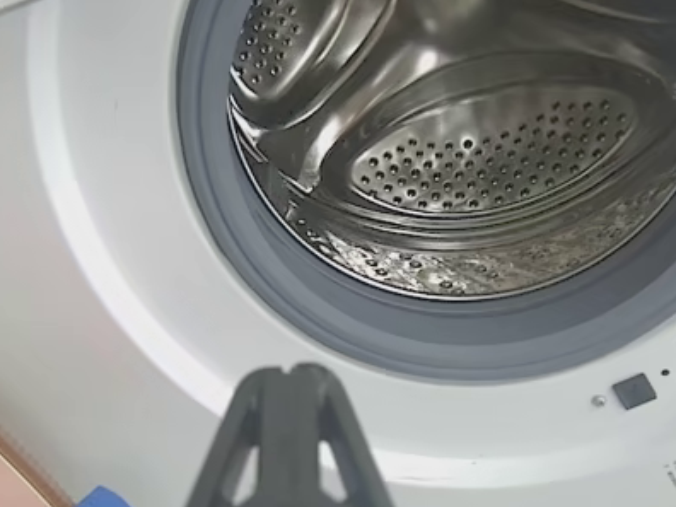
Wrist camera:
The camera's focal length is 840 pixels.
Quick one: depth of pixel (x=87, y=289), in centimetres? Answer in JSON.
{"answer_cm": 52.5}
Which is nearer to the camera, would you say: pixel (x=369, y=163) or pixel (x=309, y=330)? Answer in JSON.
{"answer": "pixel (x=309, y=330)"}
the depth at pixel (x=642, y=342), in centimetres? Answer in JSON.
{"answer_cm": 52.9}
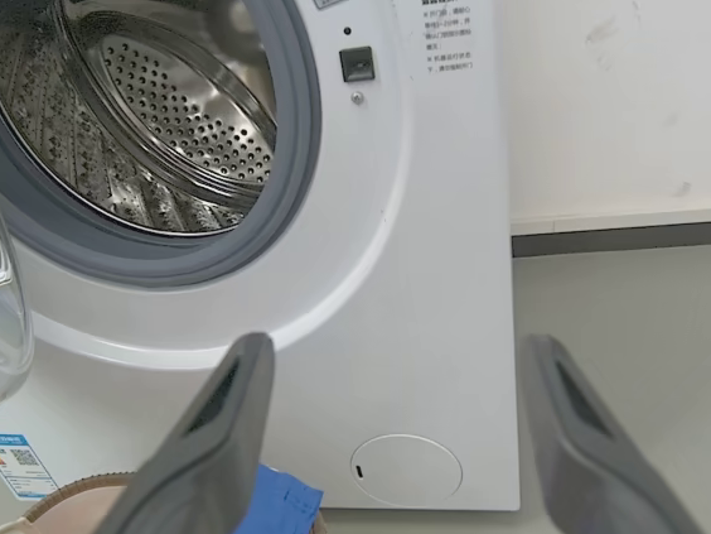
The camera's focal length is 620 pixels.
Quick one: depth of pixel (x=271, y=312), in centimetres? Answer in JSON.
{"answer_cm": 56.3}
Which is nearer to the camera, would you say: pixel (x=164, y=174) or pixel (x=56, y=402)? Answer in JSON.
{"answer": "pixel (x=56, y=402)"}
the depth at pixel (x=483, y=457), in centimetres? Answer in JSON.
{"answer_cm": 59.1}
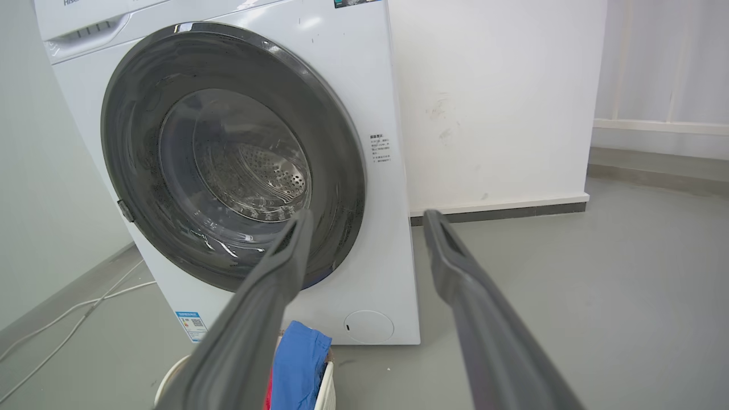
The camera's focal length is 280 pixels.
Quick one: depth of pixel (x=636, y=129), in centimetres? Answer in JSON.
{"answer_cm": 121.8}
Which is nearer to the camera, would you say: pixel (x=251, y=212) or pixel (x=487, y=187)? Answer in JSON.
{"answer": "pixel (x=251, y=212)"}
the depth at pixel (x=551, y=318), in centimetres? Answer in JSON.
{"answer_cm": 67.9}
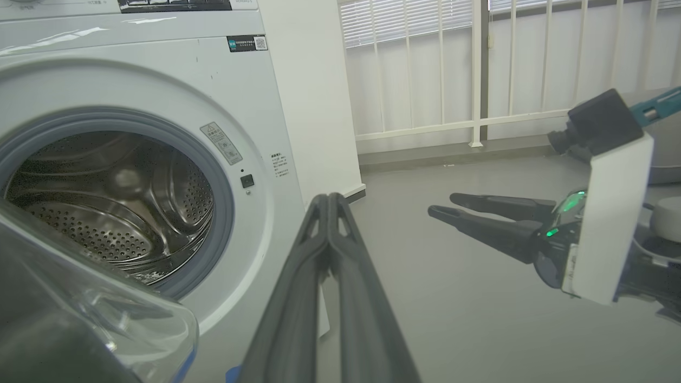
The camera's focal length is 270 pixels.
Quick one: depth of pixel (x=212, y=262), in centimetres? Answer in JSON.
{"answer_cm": 49.7}
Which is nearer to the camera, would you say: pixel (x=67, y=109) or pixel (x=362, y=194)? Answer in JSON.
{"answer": "pixel (x=67, y=109)"}
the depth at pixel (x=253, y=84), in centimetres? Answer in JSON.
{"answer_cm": 45.0}
